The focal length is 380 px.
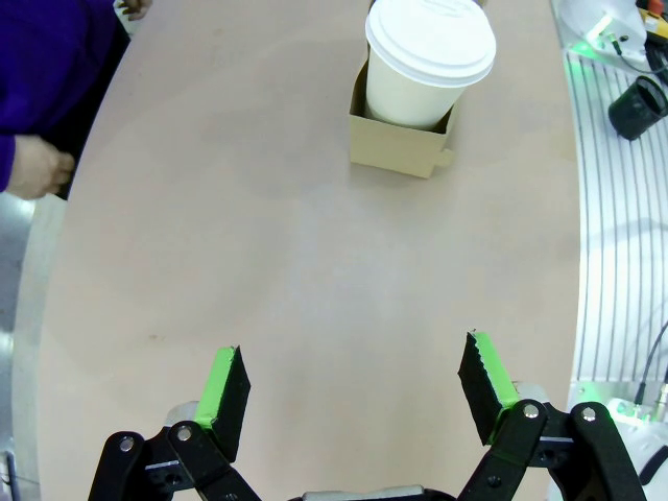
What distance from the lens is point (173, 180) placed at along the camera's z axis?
1.278 ft

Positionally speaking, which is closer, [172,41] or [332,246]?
[332,246]

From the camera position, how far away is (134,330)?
0.360 meters

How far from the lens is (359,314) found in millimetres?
352

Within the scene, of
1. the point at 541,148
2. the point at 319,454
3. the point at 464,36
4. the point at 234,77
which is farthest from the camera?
the point at 234,77

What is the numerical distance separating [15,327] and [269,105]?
5.617 feet

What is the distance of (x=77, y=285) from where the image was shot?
373mm

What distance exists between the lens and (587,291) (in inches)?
18.81

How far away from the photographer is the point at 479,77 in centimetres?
20.6

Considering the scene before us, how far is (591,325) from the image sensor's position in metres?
0.467

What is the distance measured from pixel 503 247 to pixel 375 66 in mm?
222

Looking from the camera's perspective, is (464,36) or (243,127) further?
(243,127)

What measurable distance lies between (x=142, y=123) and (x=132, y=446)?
431mm

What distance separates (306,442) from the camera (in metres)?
0.331

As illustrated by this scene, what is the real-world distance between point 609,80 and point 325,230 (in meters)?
0.660

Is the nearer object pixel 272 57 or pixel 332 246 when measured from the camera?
pixel 332 246

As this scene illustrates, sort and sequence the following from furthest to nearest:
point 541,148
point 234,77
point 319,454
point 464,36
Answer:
point 234,77, point 541,148, point 319,454, point 464,36

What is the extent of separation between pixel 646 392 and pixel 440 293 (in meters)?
0.407

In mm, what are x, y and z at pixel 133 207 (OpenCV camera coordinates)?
(-228, -55, 387)

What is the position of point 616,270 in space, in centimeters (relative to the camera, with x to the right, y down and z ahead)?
(44.4, 2.3, 47.9)

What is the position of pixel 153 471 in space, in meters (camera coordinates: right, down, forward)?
(-0.048, 0.057, 0.081)

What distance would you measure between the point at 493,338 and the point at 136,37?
0.610 meters

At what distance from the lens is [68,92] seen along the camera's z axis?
41.8 cm
